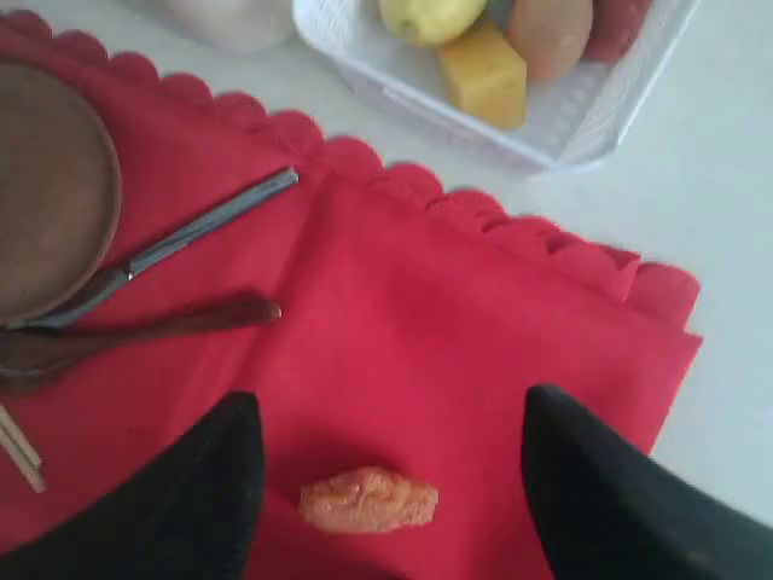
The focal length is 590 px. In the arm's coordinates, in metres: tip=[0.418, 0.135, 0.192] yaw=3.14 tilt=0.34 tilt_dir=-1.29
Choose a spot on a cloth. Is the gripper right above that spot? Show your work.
Cloth: pixel (424, 314)
Going straight down, the gripper lands at: (417, 318)
Error right in the image ≈ 0.003 m
Error up in the image ≈ 0.002 m
Image right, in the arm's axes = (cos(yaw), sin(yaw)) = (cos(3.14), sin(3.14)) = (-1.000, 0.002)
Image up, in the arm's axes = (-sin(yaw), cos(yaw)) = (-0.002, -1.000)
Move = error right × image right + error up × image up = 0.003 × (-1.000, 0.002) + 0.002 × (-0.002, -1.000) = (-0.003, -0.002) m
Goal = tip + move = (0.418, 0.135) + (-0.003, -0.002) = (0.415, 0.133) m
Distance to move = √((-0.003)² + (-0.002)²) = 0.004 m
Lined up (within 0.02 m)? 0.004 < 0.02, so yes
